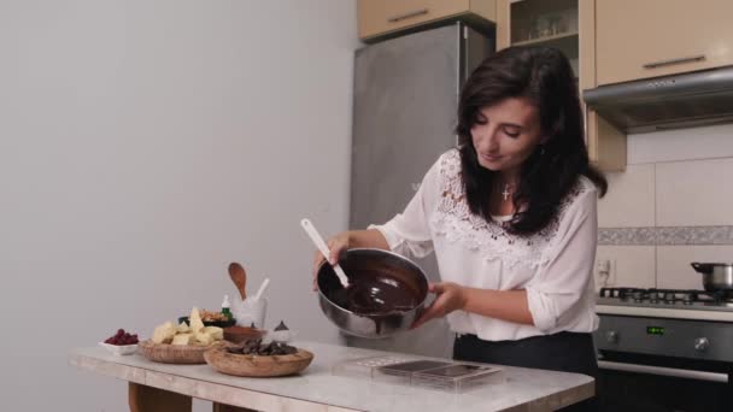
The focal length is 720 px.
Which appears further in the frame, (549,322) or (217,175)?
(217,175)

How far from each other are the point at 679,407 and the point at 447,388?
1359 millimetres

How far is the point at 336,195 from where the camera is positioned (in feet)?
9.78

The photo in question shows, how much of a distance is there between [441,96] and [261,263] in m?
0.93

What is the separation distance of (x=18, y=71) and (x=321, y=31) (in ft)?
4.25

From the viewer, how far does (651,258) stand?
2.66m

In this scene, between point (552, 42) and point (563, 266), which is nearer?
point (563, 266)

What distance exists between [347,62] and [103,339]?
1561 mm

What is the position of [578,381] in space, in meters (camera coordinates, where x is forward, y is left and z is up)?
(1.16, -0.34, -0.29)

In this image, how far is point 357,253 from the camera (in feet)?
4.25

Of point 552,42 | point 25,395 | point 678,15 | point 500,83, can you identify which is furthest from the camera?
point 552,42

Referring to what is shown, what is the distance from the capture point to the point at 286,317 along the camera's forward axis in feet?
8.93

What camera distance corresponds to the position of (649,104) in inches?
94.7

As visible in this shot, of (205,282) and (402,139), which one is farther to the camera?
(402,139)

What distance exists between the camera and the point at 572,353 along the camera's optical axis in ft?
4.44

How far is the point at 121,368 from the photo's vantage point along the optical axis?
50.3 inches

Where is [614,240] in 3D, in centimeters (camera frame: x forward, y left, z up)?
(277, -96, -13)

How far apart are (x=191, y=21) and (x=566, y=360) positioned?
1.72 metres

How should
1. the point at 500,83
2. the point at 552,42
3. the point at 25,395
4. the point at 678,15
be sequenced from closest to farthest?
1. the point at 500,83
2. the point at 25,395
3. the point at 678,15
4. the point at 552,42

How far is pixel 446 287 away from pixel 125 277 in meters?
1.31

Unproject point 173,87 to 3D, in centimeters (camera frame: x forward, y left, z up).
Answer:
(236, 64, 39)

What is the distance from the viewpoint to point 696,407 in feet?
6.73

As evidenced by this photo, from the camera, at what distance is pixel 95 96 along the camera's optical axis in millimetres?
2148
